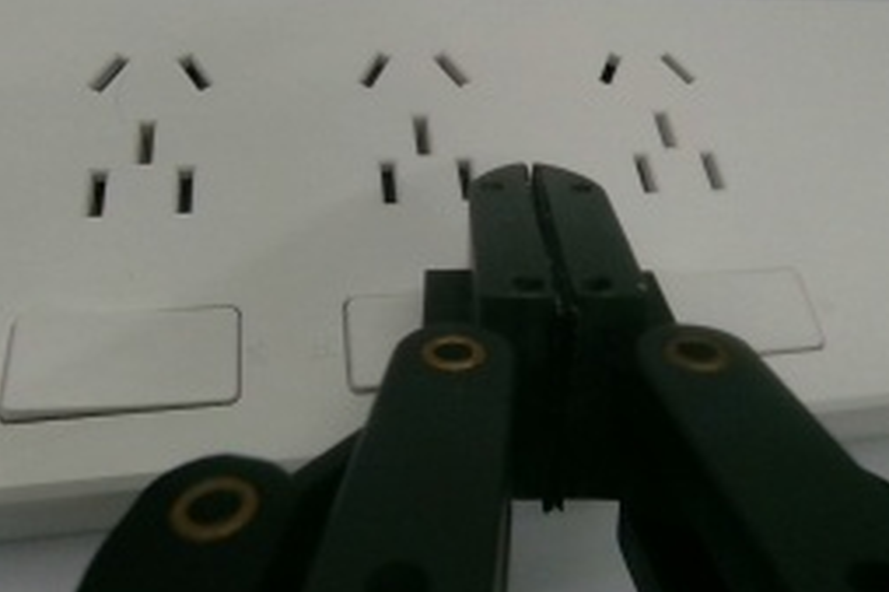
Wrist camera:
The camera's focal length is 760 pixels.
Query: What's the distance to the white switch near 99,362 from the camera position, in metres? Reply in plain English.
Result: The range from the camera to the white switch near 99,362 is 0.098 metres.
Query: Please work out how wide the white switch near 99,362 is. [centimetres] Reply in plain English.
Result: The estimated width of the white switch near 99,362 is 1.3 centimetres.
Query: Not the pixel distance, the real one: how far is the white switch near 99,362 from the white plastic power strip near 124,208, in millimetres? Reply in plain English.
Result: The white switch near 99,362 and the white plastic power strip near 124,208 sit about 24 millimetres from each other.
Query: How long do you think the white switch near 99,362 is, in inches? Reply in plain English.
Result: From one end to the other, the white switch near 99,362 is roughly 1.1 inches.
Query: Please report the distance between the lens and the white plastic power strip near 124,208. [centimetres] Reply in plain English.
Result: The white plastic power strip near 124,208 is at a depth of 11.2 centimetres.
